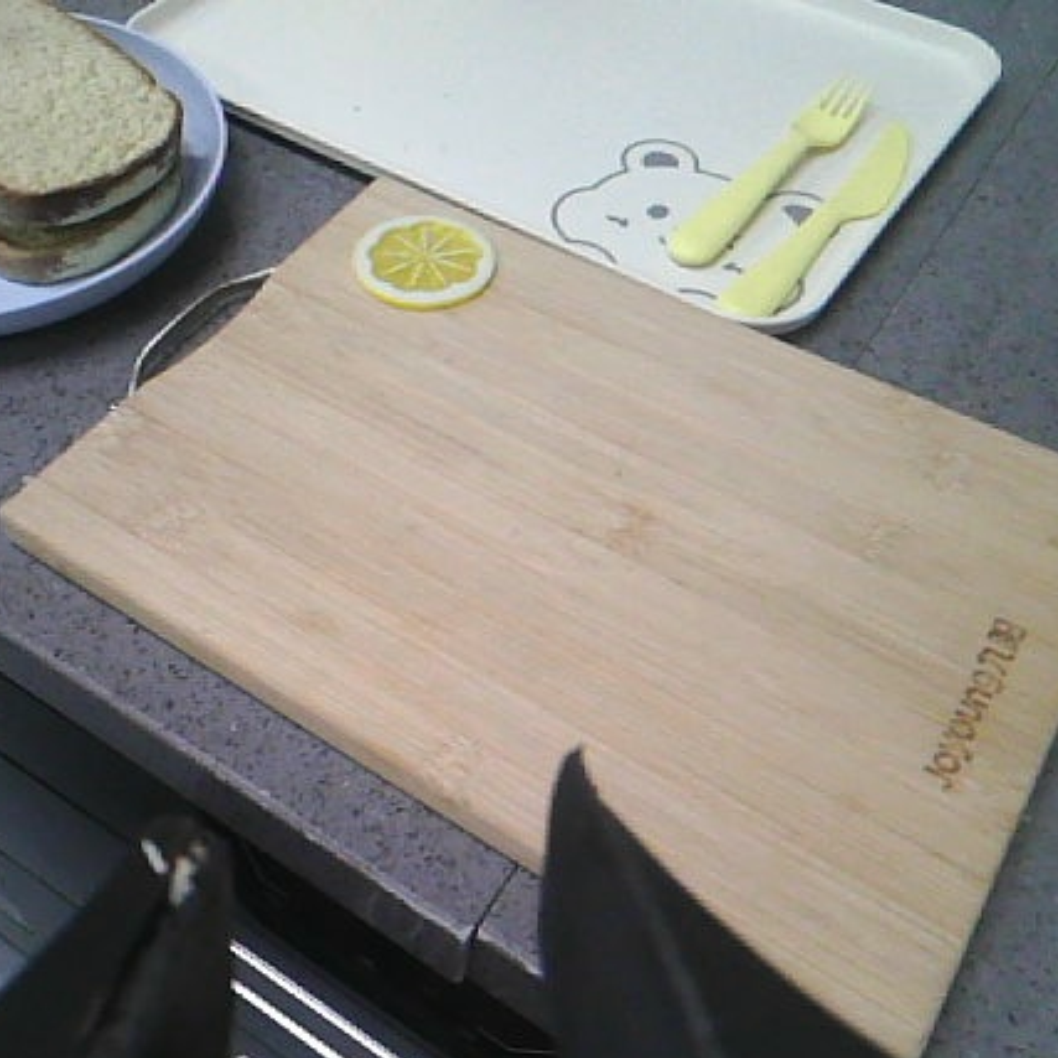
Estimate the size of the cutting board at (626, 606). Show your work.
True size ≈ 32.5 cm
Endpoints: (133, 399), (1033, 777)
Size in pixels = √((1033 - 133)² + (777 - 399)²) = 976 px
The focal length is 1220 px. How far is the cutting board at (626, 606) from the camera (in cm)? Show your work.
Distance from the camera = focal length · true size / size in pixels = 1220 · 32.5 / 976 = 40.6 cm
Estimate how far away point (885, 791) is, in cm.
35.9
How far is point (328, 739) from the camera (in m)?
0.385
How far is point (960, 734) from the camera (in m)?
0.371
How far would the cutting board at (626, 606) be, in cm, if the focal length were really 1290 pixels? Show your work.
Distance from the camera = focal length · true size / size in pixels = 1290 · 32.5 / 976 = 43.0 cm
